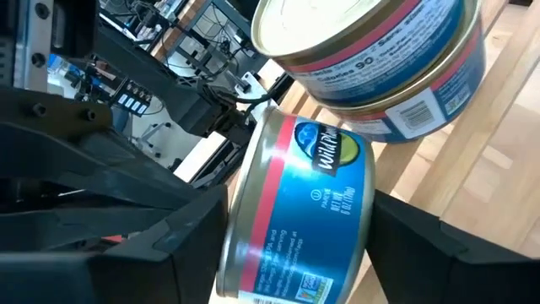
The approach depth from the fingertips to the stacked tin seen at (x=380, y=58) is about 0.5 inches.
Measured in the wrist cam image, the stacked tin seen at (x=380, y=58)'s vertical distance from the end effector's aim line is 2.1 inches up.
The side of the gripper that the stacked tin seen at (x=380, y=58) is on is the right.
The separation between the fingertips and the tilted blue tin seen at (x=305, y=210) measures 0.8 inches.
